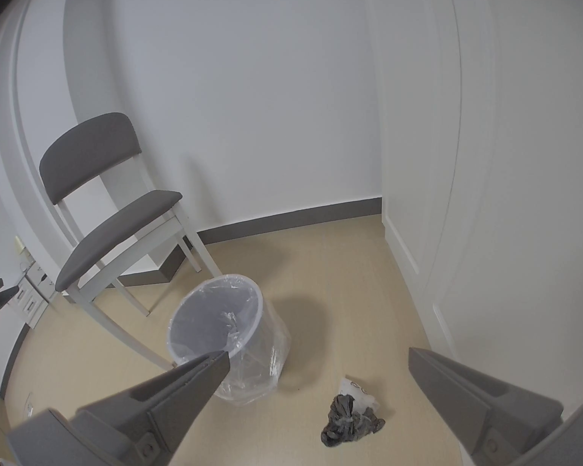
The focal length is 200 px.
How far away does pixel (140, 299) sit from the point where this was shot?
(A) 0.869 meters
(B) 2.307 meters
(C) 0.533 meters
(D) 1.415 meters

(A)

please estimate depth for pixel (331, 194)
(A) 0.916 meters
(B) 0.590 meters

(A)

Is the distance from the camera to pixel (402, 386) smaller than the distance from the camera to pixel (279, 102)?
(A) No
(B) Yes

(B)

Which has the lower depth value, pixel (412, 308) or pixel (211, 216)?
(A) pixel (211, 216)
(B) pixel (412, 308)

(B)

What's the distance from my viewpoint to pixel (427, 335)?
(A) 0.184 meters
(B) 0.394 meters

(B)

